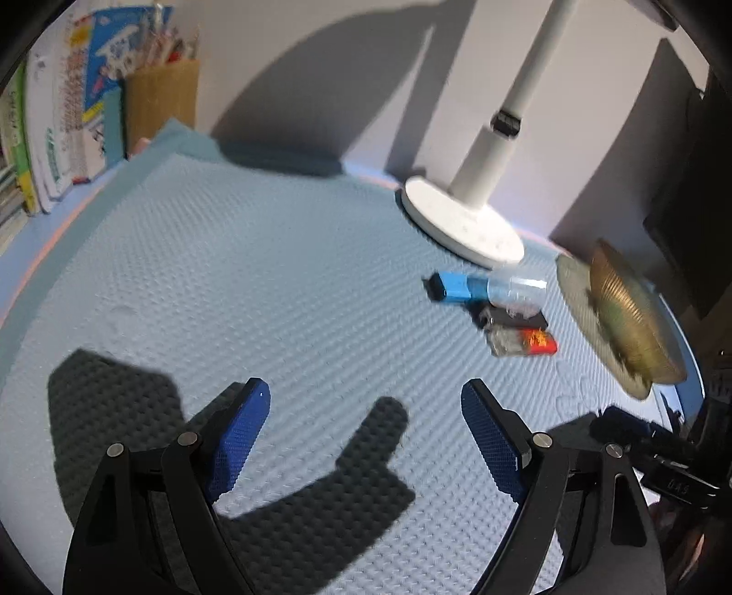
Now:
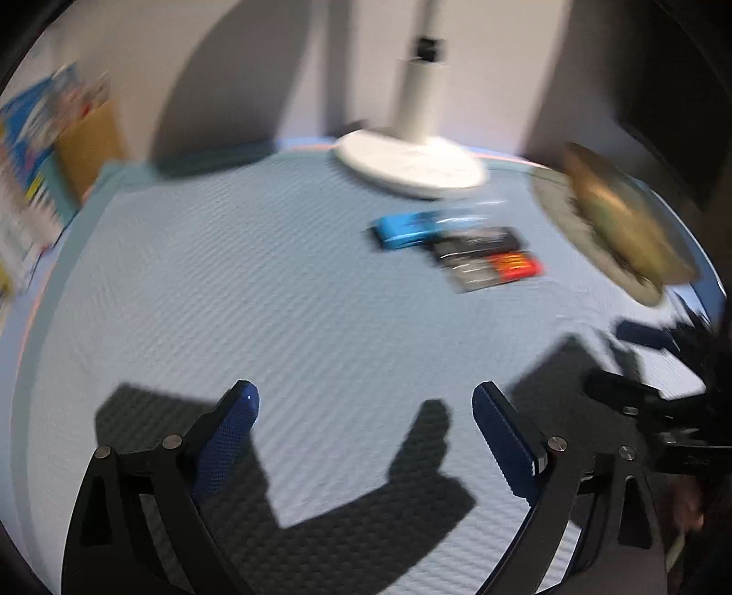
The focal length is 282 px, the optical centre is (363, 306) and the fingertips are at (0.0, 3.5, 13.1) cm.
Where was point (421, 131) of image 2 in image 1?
[481, 196]
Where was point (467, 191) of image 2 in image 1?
[508, 265]
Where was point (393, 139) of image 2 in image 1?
[452, 198]
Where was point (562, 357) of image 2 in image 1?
[561, 425]
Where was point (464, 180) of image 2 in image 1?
[506, 253]
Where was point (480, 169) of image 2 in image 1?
[521, 246]
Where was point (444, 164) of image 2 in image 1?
[492, 233]
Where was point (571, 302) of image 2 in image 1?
[575, 383]
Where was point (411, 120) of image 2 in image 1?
[475, 184]
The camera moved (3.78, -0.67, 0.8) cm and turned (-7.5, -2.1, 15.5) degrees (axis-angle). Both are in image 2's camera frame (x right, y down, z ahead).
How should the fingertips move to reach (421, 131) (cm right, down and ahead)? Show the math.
Match in image 1: (481, 196)
Lens distortion: large, but it has little effect on this depth
With the camera's turn undone = (481, 196) rotated by (7.5, 2.1, -15.5) degrees = (460, 117)
Shift in x = 460 - 421 = 39 px
Pixels from centre = 460 - 363 = 97 px
Depth = (focal length * move right - pixels from centre * move ahead) / shift = (282 * 3.78 - 97 * 0.8) / 39 = (1065.96 - 77.6) / 39 = 988.36 / 39 = 25.3 cm
Right of the camera: about 6.1 cm
Down from the camera: about -18.5 cm
Offset = (right, down, depth) - fingertips = (6.1, -18.5, 25.3) - (0.0, 3.5, 13.1) = (6.1, -22.0, 12.2) cm
Would closing now pinch that exact spot? no
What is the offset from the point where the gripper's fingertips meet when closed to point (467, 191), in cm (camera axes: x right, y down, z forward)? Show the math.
Match in image 1: (508, 265)
Lens distortion: too large to triangulate
Estimated depth: about 22.9 cm
Right of the camera: about 9.4 cm
Down from the camera: about -10.4 cm
Offset = (right, down, depth) - fingertips = (9.4, -10.4, 22.9) - (0.0, 3.5, 13.1) = (9.4, -13.9, 9.8) cm
Would closing now pinch that exact spot? no
